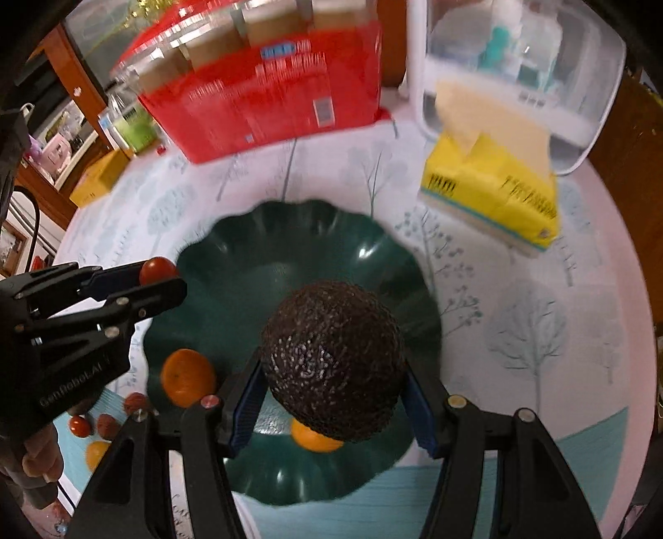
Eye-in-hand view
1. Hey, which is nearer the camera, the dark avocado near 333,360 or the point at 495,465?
the dark avocado near 333,360
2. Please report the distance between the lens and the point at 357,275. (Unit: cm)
18.9 cm
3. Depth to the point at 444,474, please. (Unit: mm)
49 mm
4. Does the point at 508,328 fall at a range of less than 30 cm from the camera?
yes
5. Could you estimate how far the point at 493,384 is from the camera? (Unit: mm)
154 mm
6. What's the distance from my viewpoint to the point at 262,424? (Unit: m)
0.161 m
